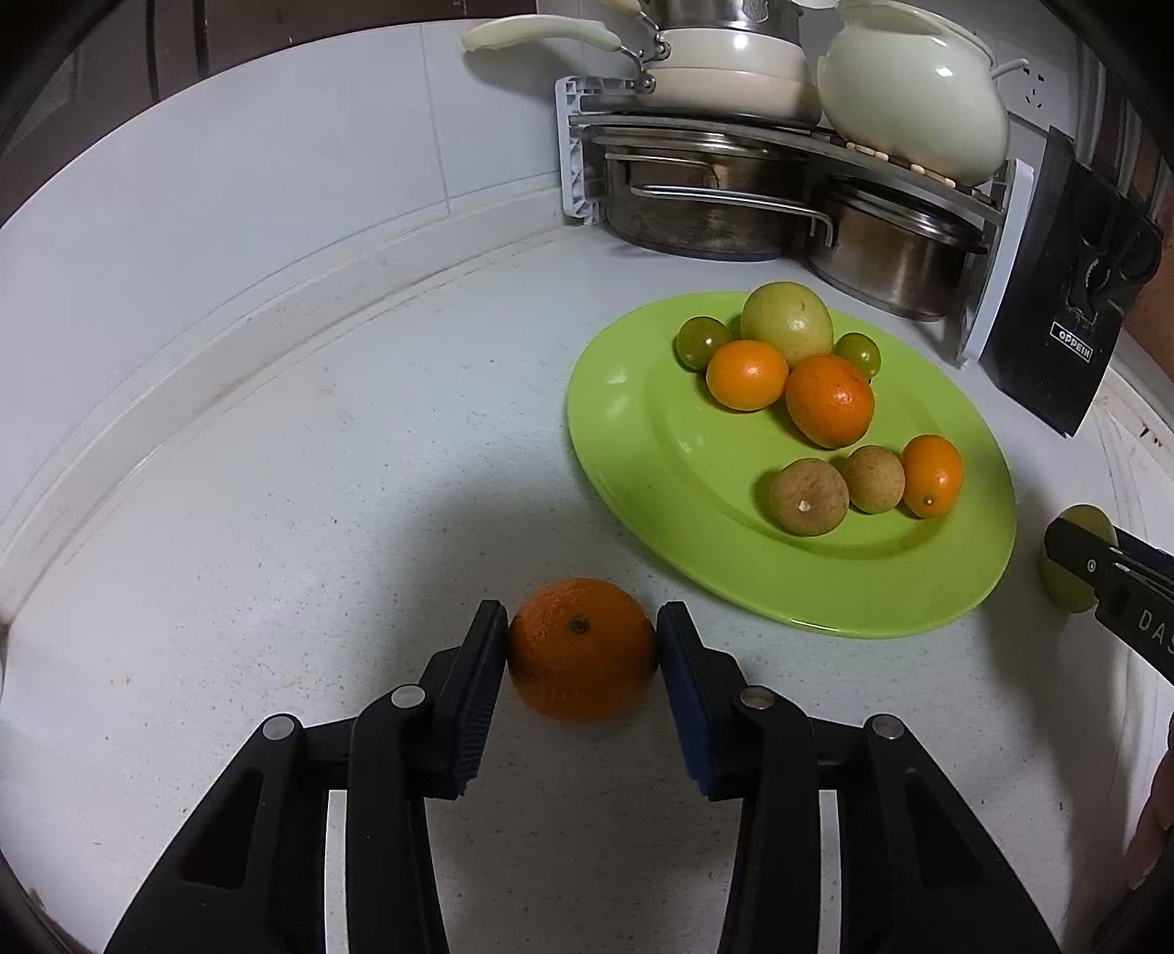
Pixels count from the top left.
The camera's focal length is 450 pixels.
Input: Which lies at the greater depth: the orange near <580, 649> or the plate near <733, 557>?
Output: The plate is further away.
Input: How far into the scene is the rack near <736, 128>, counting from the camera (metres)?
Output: About 0.234 m from the camera.
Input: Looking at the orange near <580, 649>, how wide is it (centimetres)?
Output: roughly 3.5 cm
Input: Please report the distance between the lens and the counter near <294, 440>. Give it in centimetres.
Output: Around 21.4 cm.
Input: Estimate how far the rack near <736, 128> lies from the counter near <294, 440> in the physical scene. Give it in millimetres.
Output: I get 363 mm.
